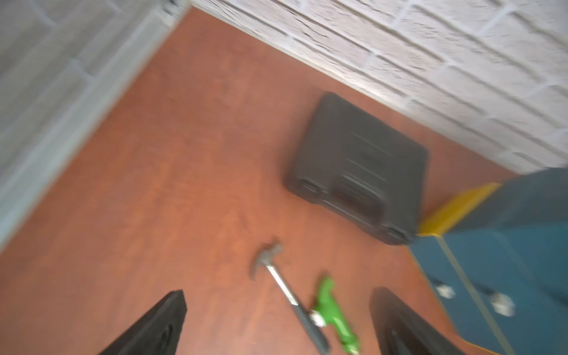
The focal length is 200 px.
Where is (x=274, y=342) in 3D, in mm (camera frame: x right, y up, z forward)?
(-9, -222, 295)

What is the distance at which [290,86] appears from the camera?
450 millimetres

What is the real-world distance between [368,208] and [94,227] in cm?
42.7

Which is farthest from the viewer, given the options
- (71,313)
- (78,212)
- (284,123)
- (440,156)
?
(440,156)

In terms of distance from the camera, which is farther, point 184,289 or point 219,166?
point 219,166

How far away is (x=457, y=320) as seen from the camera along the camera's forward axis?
34.6 cm

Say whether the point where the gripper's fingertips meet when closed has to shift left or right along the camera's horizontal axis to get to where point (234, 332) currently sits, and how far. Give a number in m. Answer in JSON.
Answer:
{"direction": "left", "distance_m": 0.067}

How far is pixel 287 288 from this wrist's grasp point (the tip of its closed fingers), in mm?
248

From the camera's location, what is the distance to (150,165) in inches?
13.06

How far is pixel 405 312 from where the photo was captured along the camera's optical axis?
0.240ft

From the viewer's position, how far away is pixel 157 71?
1.267ft

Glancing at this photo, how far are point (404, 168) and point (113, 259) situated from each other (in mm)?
486

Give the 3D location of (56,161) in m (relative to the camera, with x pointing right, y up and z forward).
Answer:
(-0.368, 0.032, 0.325)

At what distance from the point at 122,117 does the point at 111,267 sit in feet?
0.76

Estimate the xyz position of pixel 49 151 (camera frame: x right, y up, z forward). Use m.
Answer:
(-0.386, 0.049, 0.331)

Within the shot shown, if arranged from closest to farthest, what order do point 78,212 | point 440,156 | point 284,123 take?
point 78,212 → point 284,123 → point 440,156

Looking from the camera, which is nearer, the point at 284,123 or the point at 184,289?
the point at 184,289

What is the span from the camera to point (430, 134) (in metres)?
0.51

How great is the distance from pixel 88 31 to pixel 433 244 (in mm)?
674

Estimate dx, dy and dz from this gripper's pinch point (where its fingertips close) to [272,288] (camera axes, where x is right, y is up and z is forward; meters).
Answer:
(-0.011, -0.108, 0.221)

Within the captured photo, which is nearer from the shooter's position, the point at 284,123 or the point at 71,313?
the point at 71,313

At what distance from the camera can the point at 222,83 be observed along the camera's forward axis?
41.0cm

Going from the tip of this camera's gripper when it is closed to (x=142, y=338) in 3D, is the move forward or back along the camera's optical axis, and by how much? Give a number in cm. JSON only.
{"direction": "back", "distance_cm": 3.1}

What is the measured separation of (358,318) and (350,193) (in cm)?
19.4

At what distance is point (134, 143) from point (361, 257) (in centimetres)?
43.9

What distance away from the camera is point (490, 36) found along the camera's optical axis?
35.2 cm

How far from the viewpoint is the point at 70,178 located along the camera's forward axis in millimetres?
300
